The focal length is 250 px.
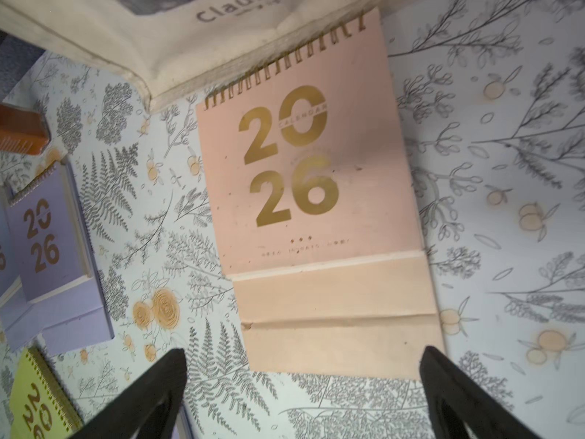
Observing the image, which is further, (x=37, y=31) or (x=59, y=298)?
(x=59, y=298)

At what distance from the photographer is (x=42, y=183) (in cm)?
32.6

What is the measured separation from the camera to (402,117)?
0.152 metres

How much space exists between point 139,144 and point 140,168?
0.076ft

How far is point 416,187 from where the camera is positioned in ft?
0.495

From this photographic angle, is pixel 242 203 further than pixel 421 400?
Yes

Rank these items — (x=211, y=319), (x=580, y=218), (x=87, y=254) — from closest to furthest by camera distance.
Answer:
(x=580, y=218) → (x=211, y=319) → (x=87, y=254)

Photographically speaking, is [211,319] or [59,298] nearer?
[211,319]

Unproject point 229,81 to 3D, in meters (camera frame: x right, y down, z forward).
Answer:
(-0.052, -0.107, 0.206)

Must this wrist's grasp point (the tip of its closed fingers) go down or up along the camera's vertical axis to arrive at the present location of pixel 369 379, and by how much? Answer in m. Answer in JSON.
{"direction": "down", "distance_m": 0.053}

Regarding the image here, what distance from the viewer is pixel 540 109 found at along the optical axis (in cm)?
12.4

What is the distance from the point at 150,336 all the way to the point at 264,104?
0.255m

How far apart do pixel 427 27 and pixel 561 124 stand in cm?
8.6

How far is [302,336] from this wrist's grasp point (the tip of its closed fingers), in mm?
101

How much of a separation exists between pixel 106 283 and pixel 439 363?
35.2cm

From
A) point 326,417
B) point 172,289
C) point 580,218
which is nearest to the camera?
point 580,218

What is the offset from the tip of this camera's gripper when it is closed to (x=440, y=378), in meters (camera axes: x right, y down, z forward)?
(0.049, 0.001, -0.010)

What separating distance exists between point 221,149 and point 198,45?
8.0 centimetres

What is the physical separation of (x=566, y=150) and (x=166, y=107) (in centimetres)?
29.3

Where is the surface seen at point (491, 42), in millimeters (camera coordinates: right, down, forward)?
(109, -90, 131)

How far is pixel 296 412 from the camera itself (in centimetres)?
19.7

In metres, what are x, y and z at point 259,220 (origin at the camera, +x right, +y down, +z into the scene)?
(-0.026, 0.000, 0.199)

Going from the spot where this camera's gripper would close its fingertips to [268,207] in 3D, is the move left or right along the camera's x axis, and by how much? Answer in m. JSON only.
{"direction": "left", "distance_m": 0.022}

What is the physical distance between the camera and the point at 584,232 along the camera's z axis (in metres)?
0.119

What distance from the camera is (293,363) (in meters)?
0.195

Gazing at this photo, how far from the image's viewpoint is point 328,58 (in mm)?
167

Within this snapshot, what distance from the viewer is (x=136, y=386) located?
75 mm
